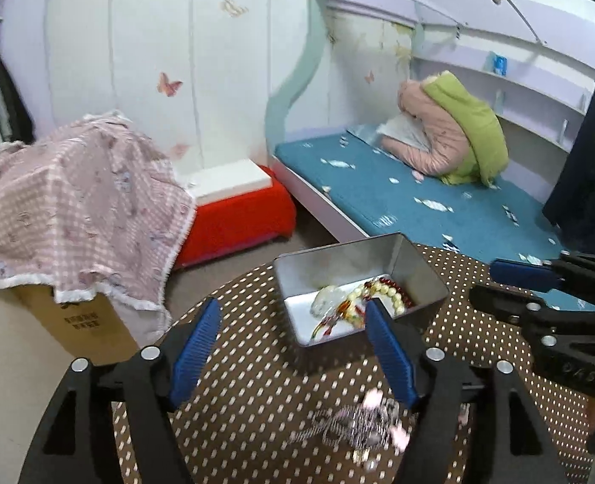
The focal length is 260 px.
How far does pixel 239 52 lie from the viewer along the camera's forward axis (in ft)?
3.362

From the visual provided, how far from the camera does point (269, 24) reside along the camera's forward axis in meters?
0.984

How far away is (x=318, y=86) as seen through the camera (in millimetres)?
1324

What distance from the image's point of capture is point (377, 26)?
119.6 cm

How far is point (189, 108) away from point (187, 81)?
147 millimetres

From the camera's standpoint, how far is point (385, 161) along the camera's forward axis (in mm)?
1280

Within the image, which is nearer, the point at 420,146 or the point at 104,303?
the point at 104,303

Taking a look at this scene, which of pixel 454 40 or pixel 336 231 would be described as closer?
pixel 336 231

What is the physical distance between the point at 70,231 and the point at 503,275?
73.7 cm

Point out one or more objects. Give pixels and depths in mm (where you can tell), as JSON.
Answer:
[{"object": "cream bead bracelet", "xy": [382, 295]}, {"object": "metal tin", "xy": [420, 271], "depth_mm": 243}, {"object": "dotted counter", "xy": [250, 450], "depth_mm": 158}]

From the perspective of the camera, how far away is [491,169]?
1.022 metres

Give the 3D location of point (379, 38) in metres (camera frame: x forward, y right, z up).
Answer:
(1.265, 0.546, 1.322)

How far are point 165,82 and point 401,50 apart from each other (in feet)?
5.095

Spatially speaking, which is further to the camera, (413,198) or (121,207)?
(413,198)

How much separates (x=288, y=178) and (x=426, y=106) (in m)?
0.822

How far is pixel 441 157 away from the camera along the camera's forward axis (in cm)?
107.1

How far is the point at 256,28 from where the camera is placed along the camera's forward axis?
3.200 ft

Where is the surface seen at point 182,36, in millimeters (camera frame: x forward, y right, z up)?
(846, -536, 957)
